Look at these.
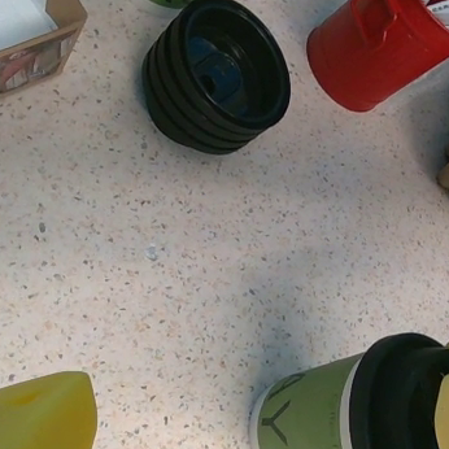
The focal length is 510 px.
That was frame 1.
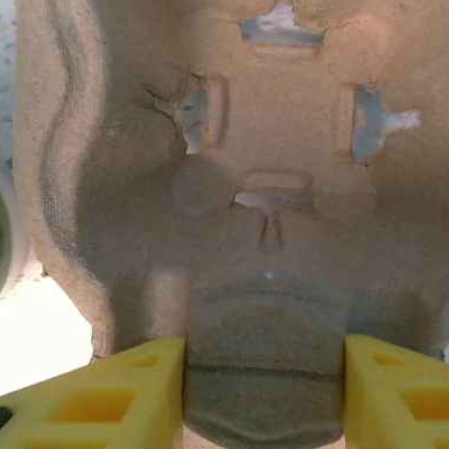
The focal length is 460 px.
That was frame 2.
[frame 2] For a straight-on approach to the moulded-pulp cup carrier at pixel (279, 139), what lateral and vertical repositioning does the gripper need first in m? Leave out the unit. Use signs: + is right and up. (0.005, 0.028)
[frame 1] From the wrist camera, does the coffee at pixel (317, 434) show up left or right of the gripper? right
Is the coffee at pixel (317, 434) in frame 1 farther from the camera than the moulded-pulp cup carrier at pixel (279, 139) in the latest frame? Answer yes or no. yes
